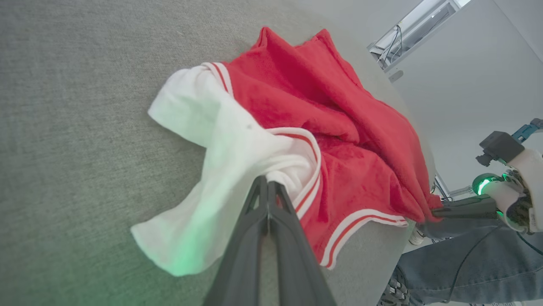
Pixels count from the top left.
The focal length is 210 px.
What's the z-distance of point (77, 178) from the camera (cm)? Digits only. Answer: 10.2
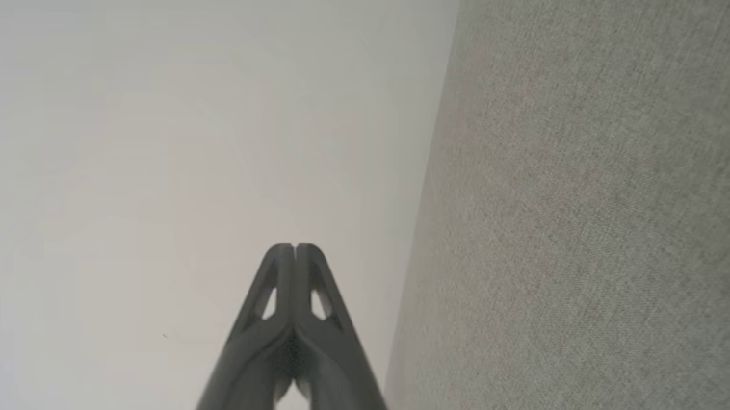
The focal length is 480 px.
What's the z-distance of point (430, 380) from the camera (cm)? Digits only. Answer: 39.0
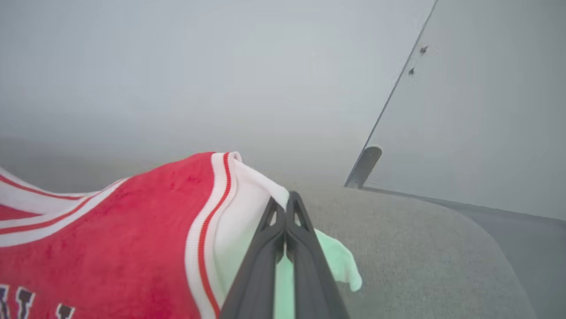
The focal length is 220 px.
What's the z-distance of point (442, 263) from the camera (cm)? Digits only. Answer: 26.0
